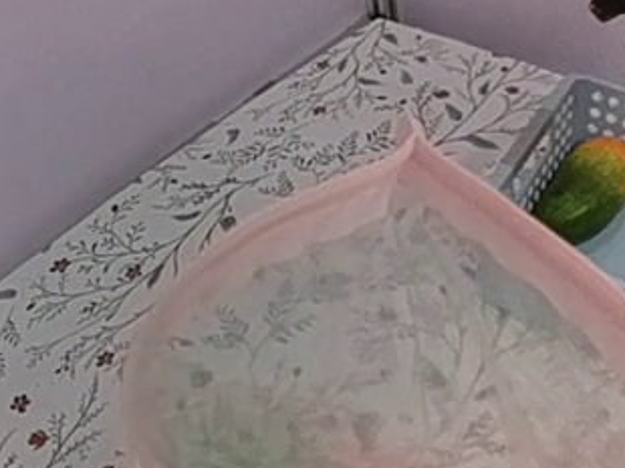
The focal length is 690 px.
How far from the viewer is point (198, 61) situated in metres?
0.678

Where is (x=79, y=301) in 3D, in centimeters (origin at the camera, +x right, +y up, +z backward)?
(-19.2, -5.5, -54.5)

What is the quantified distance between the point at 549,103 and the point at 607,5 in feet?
0.713

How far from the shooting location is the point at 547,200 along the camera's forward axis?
0.503m

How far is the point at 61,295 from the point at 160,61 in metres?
0.247

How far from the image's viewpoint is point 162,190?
2.084ft

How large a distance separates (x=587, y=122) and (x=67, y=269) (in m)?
0.469

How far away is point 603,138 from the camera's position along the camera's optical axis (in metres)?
0.527

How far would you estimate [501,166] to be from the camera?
46.9cm

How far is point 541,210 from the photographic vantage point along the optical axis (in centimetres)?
50.3

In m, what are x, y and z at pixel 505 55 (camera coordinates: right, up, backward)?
(0.235, 0.215, -0.797)

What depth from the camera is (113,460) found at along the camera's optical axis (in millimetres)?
432

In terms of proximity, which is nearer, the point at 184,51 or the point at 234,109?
the point at 184,51

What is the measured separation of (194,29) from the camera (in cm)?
65.9

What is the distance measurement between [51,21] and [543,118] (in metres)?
0.403

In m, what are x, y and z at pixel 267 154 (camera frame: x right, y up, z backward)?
(-0.042, 0.076, -0.653)

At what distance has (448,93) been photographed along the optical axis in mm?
689

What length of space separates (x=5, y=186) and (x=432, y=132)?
0.395 meters

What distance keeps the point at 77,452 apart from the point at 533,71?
580mm
